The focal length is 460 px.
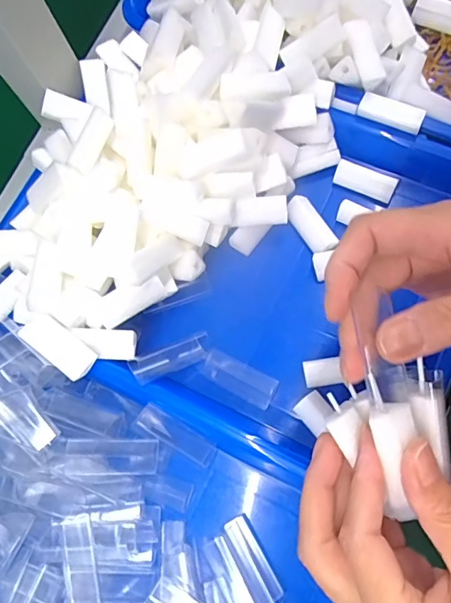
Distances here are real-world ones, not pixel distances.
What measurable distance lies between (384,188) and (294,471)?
0.687 ft

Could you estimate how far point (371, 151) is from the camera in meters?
0.350

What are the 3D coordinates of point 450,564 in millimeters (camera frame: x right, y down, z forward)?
(93, 108, 183)

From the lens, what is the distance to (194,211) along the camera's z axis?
31.3 centimetres

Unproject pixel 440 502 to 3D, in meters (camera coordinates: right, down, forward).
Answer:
(0.090, 0.084, 0.188)

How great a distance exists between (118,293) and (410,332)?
0.193 meters

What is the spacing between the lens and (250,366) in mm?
320

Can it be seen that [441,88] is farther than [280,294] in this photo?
Yes

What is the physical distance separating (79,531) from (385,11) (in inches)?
15.92

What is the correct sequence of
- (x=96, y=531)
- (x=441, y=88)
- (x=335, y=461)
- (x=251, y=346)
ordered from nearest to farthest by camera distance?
1. (x=335, y=461)
2. (x=96, y=531)
3. (x=251, y=346)
4. (x=441, y=88)

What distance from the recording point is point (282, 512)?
295 millimetres

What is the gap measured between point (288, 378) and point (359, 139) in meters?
0.186

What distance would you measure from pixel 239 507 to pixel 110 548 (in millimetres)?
82

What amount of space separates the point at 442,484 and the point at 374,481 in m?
0.028

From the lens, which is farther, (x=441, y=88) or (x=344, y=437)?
(x=441, y=88)

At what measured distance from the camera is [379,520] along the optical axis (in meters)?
0.190

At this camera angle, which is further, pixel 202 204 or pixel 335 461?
pixel 202 204

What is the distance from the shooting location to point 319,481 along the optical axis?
21.6 cm

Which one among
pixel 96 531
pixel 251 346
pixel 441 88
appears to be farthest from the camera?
pixel 441 88

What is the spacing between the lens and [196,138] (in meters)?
0.320

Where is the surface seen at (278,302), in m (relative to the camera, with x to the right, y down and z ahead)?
(0.039, 0.001, 0.337)

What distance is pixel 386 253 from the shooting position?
21.7cm

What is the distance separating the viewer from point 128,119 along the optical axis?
339 mm
